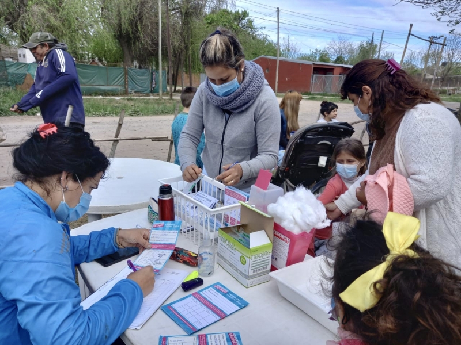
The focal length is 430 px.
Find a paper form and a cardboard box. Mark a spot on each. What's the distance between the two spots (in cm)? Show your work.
Paper form: pixel (150, 300), depth ≈ 99.7 cm
Cardboard box: pixel (244, 255), depth ≈ 104.3 cm
Offset in the image plane ≈ 23.8 cm
Depth offset = 104.3 − 99.7 = 4.6 cm
Straight-line distance = √(offset in the image plane² + depth offset²) = √(23.8² + 4.6²) = 24.2 cm
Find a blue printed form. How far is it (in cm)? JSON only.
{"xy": [204, 307], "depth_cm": 98.1}
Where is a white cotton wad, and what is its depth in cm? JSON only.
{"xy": [299, 211], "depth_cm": 101.8}
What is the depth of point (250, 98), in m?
1.44
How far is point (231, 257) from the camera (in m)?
1.09
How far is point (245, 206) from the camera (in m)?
1.14
